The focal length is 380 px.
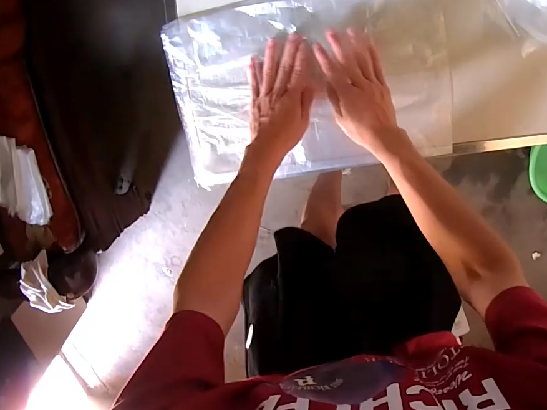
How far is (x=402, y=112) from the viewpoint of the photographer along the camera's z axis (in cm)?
57.2

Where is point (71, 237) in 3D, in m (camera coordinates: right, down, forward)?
(-0.600, 0.104, 1.010)

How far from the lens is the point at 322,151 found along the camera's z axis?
614 mm

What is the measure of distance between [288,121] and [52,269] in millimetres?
886

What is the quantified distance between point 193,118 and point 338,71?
0.816 feet

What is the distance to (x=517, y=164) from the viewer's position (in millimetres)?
1117

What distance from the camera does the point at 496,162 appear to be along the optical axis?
3.634 ft

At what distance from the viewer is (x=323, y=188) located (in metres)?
1.02

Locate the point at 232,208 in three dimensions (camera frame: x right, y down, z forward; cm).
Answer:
(-5.1, 0.5, 47.2)

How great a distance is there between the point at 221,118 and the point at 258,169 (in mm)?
147

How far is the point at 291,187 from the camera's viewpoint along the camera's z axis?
1346 millimetres

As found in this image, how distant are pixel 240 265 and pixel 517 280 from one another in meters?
0.30

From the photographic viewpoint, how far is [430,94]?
55.3cm

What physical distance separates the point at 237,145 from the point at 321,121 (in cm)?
14.4

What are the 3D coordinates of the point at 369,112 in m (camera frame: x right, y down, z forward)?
(0.131, -0.126, 0.502)

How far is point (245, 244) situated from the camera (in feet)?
1.50

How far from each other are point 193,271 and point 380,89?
0.35m

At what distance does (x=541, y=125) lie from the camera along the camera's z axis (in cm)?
53.9
